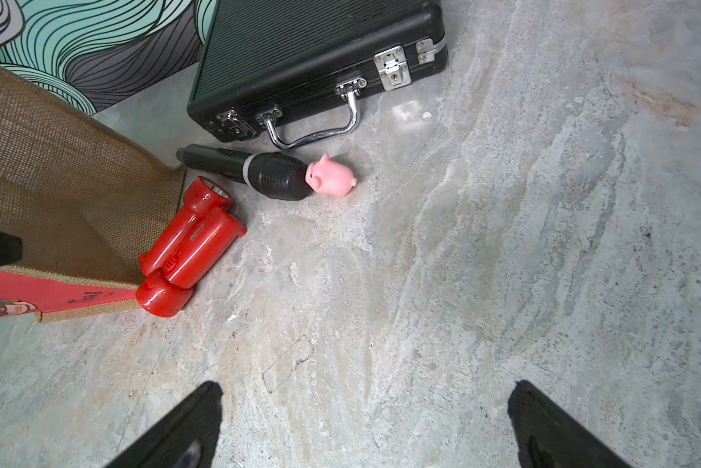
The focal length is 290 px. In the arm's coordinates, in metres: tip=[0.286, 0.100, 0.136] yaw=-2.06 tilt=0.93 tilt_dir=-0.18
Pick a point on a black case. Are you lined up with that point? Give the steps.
Black case: pixel (298, 35)
Where the gripper would land, going straight down: (430, 382)
Gap right in the image: about -0.100 m
Gap up in the image: about 0.308 m
Image right, in the arm's axes = (cos(yaw), sin(yaw)) = (cos(-2.06), sin(-2.06)) = (-0.470, -0.883)
Image up, in the arm's axes = (-sin(yaw), cos(yaw)) = (0.883, -0.470)
Move = gap right * image right + gap up * image up = -0.100 * (-0.470, -0.883) + 0.308 * (0.883, -0.470) = (0.319, -0.056) m
Target = tip + move = (0.286, 0.100) + (0.319, -0.056) = (0.605, 0.044) m
Distance to move = sqrt(0.319^2 + (-0.056)^2) = 0.324 m
Lined up (within 0.02 m)? 0.324 >= 0.02, so no
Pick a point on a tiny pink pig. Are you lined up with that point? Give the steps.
Tiny pink pig: pixel (330, 177)
Where the gripper would land, going straight down: (430, 382)
Gap right in the image: about -0.073 m
Gap up in the image: about 0.161 m
Image right, in the arm's axes = (cos(yaw), sin(yaw)) = (cos(-2.06), sin(-2.06)) = (-0.470, -0.883)
Image up, in the arm's axes = (-sin(yaw), cos(yaw)) = (0.883, -0.470)
Move = gap right * image right + gap up * image up = -0.073 * (-0.470, -0.883) + 0.161 * (0.883, -0.470) = (0.176, -0.011) m
Target = tip + move = (0.286, 0.100) + (0.176, -0.011) = (0.462, 0.089) m
Distance to move = sqrt(0.176^2 + (-0.011)^2) = 0.176 m
Lined up (within 0.02 m)? 0.176 >= 0.02, so no
